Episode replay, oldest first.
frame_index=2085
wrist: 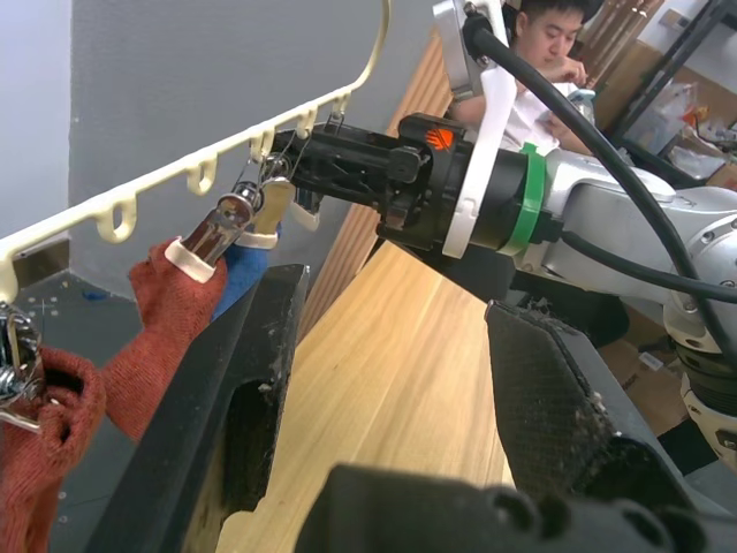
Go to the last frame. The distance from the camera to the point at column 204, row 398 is 6.1 centimeters.
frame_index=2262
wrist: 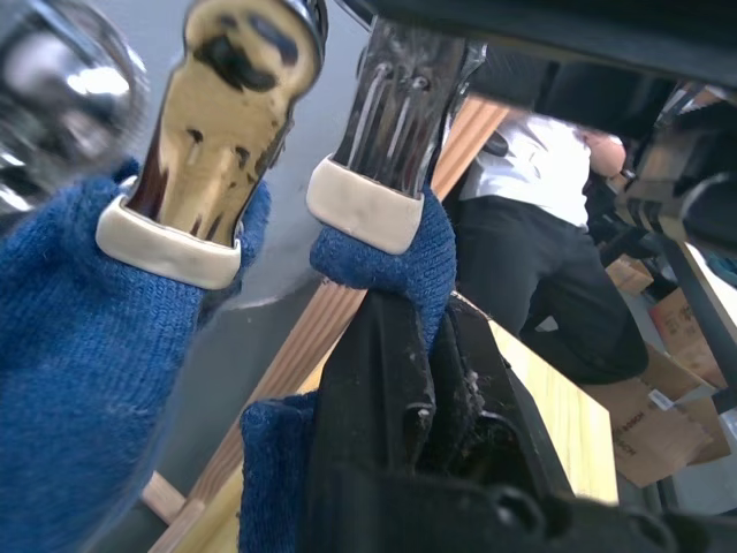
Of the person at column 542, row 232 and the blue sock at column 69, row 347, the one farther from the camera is the person.
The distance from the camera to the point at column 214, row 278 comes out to 8.8 centimeters.
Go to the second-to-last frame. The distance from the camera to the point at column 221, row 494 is 6.1 centimeters.
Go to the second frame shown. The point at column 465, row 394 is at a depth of 6.4 centimeters.
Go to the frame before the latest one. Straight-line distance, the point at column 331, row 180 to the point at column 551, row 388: 15.3 centimeters.
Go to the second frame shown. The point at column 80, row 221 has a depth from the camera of 8.3 centimeters.
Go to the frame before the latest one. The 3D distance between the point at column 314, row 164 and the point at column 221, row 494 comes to 16.3 centimeters.
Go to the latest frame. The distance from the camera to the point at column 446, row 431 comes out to 6.5 centimeters.
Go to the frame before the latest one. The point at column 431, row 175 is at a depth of 19.8 centimeters.
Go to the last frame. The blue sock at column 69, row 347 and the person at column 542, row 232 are 100.2 centimeters apart.
